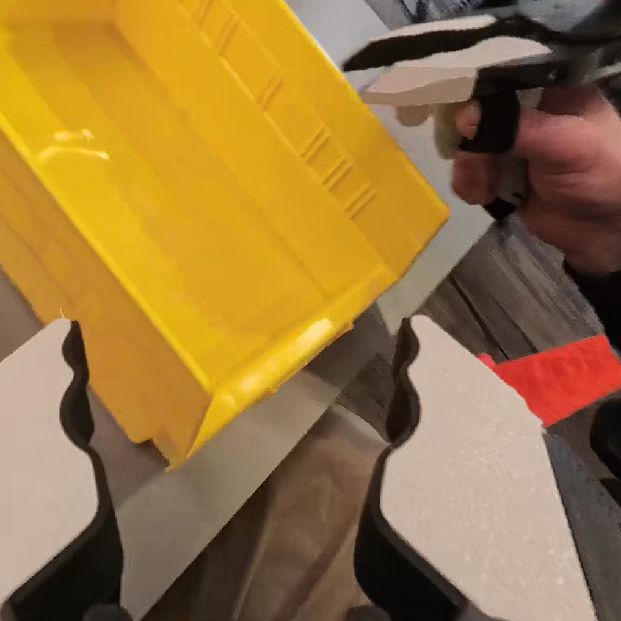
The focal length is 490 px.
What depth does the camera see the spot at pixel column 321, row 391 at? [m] The spot at pixel column 321, row 391 sits about 0.320 m away.
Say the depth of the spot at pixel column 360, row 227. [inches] Close to 13.2 in.
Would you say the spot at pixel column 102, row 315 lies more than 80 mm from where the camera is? yes
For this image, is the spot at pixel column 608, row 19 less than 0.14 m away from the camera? no
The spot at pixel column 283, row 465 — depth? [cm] Maybe 28.8 cm.
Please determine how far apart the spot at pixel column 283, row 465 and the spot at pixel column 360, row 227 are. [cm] Around 16.1 cm.
